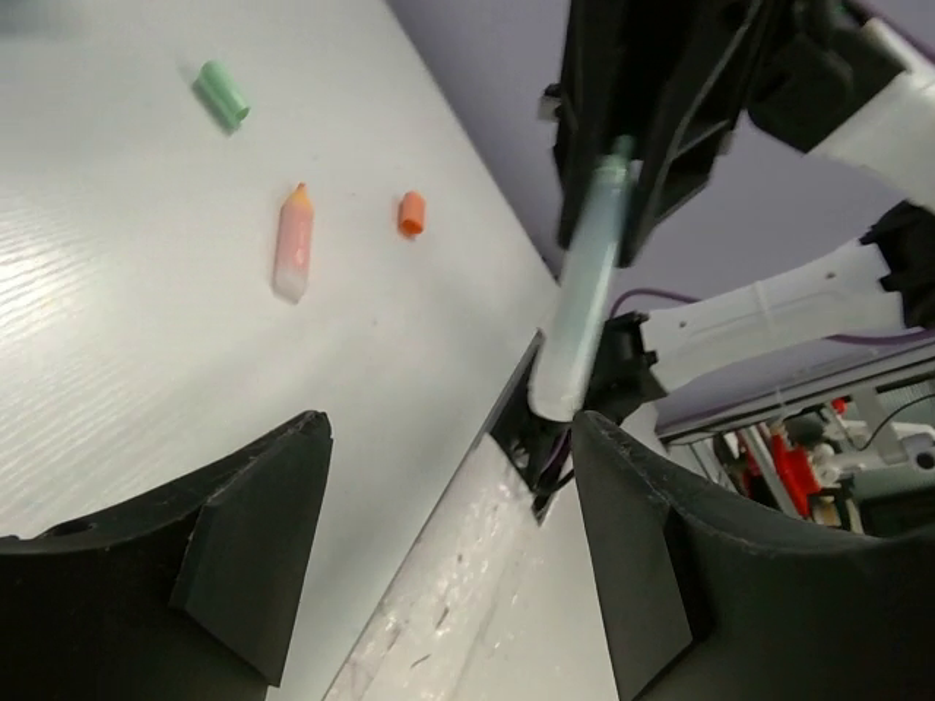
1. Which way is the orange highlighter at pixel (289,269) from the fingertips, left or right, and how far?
For the orange highlighter at pixel (289,269): 12.3 centimeters to the left.
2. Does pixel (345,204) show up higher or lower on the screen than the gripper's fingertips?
In the picture, pixel (345,204) appears higher than the gripper's fingertips.
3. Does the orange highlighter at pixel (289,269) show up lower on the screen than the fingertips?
No.
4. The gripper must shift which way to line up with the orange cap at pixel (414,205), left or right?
Left, that's it.
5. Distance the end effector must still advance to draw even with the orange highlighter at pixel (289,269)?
22.4 centimeters or so.
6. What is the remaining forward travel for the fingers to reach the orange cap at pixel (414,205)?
That'd be 38.6 centimeters.
